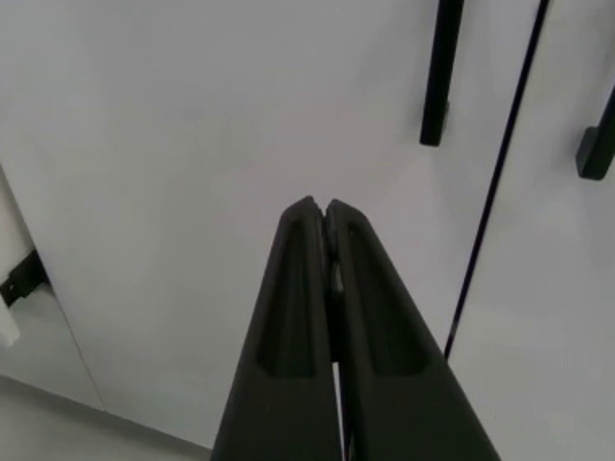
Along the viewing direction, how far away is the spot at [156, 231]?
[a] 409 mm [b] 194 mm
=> [a] 409 mm
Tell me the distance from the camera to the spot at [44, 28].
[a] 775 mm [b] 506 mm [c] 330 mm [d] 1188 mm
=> [c] 330 mm
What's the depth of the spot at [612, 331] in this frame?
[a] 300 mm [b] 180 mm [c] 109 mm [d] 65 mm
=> [a] 300 mm
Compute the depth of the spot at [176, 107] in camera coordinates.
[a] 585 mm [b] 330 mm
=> [b] 330 mm
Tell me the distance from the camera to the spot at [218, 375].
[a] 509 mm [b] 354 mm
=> [a] 509 mm
